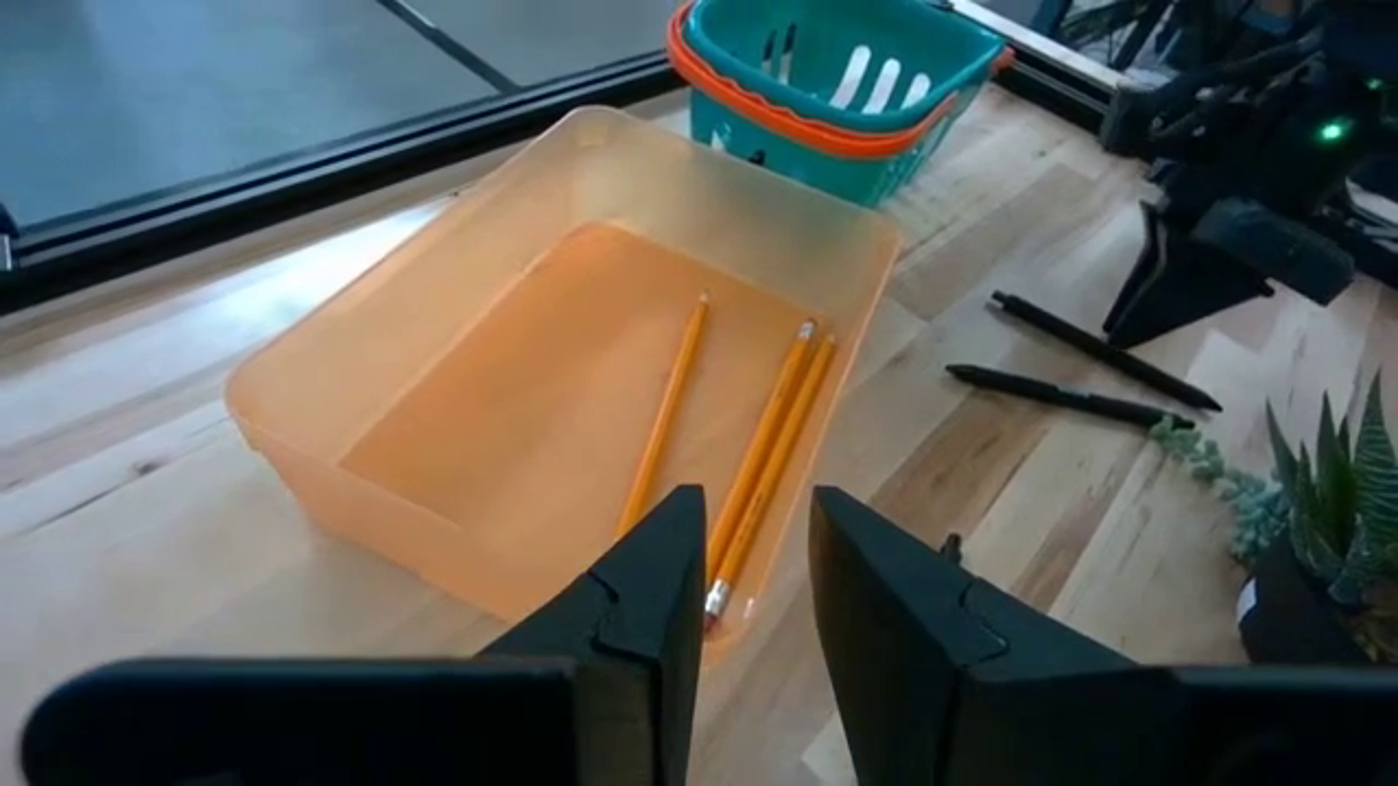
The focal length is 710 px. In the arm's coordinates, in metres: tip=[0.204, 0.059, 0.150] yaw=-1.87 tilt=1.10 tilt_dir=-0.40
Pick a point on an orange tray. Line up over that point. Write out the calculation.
Orange tray: pixel (394, 284)
Where the gripper would land: below the picture
Offset right in the picture ≈ -0.117 m
Offset up in the picture ≈ 0.170 m
Picture right, in the arm's axes = (cos(yaw), sin(yaw)) = (cos(-1.87), sin(-1.87)) = (-0.295, -0.956)
Picture up, in the arm's axes = (-sin(yaw), cos(yaw)) = (0.956, -0.295)
Move = offset right * picture right + offset up * picture up = -0.117 * (-0.295, -0.956) + 0.170 * (0.956, -0.295) = (0.197, 0.062) m
Goal = tip + move = (0.204, 0.059) + (0.197, 0.062) = (0.401, 0.121) m
Distance to move = sqrt(0.197^2 + 0.062^2) = 0.207 m
Lined up to begin with (within 0.02 m)? 0.207 >= 0.02, so no
